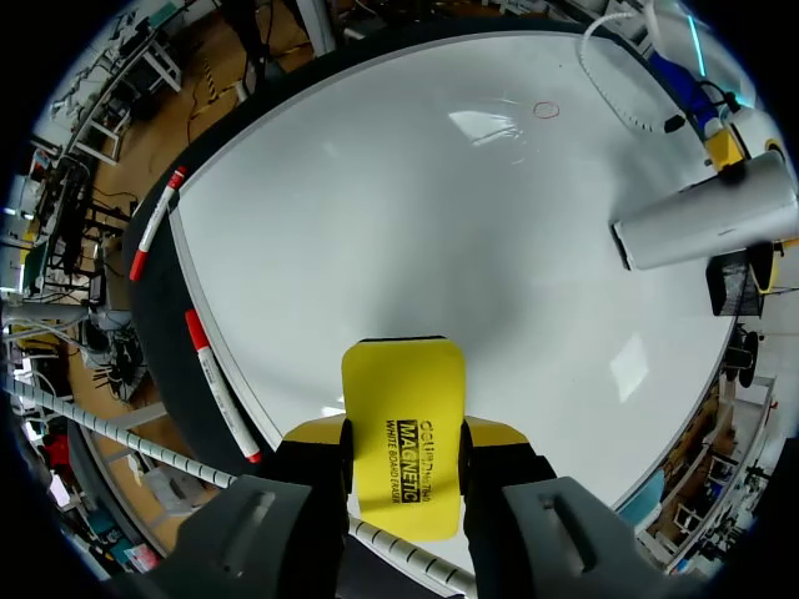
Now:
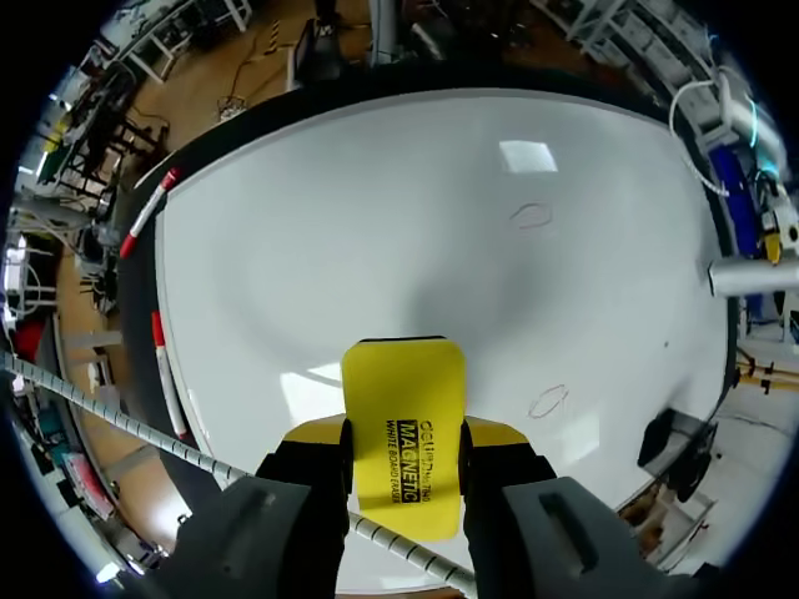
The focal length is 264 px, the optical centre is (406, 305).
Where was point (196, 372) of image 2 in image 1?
[259, 355]
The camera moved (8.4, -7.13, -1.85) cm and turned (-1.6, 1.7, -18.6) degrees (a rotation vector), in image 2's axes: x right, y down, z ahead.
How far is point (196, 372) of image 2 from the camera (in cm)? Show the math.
Match in image 1: (259, 355)
Lens distortion: too large to triangulate
Estimated depth ≈ 19.4 cm
